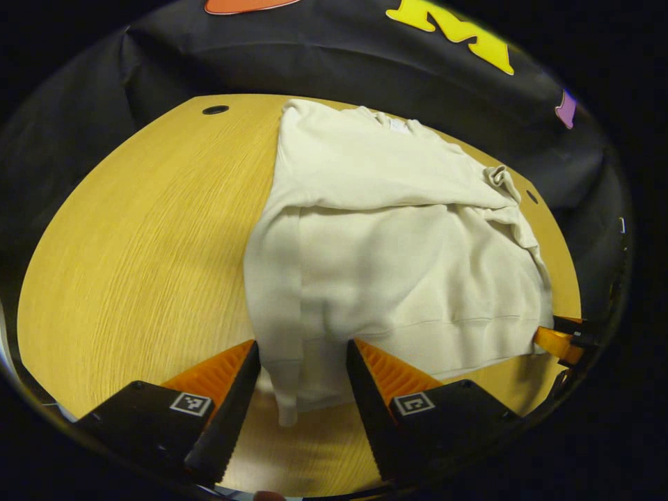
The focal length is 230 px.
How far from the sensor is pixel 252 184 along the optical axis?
20.1 cm

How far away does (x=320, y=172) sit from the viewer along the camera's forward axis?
20.6 cm

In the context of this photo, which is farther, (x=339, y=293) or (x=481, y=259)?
(x=481, y=259)

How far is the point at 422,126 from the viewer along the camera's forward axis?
1.215 feet

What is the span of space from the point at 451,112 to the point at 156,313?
720 mm

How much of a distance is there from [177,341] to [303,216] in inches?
5.84

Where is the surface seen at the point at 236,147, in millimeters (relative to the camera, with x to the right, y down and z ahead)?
(-118, -149, 233)

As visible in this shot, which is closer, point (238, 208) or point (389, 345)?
point (389, 345)

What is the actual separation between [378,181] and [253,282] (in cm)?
15.8

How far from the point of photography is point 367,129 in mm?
277

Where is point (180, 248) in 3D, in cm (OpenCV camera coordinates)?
(-12.2, -0.2, 14.8)

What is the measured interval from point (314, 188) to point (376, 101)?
0.442 meters

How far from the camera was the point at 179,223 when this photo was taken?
0.523 ft

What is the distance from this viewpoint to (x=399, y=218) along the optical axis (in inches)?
7.80

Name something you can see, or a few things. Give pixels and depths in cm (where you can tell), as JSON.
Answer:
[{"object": "booth wall", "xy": [309, 62]}, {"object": "cream sweater", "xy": [392, 257], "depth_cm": 17.3}, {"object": "wooden table", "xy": [142, 264], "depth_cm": 13.1}]

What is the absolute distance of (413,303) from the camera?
15.9 centimetres

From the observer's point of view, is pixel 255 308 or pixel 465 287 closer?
pixel 255 308

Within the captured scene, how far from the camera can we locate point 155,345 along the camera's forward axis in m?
0.103
